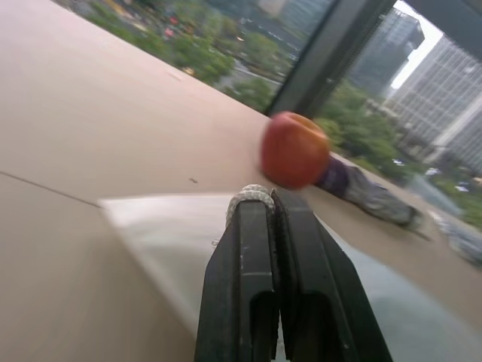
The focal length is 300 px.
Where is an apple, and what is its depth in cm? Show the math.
Pixel: (295, 145)
Endpoints: (278, 183), (310, 120)
Apparent span = √((310 - 278)² + (183 - 120)²) = 71 px
Real span ≈ 8.3 cm
Depth = focal length · real span / apparent span = 300 · 8.3 / 71 = 35.1 cm
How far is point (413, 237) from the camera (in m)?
0.48
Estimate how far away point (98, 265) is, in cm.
14.3
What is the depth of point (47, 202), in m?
0.16
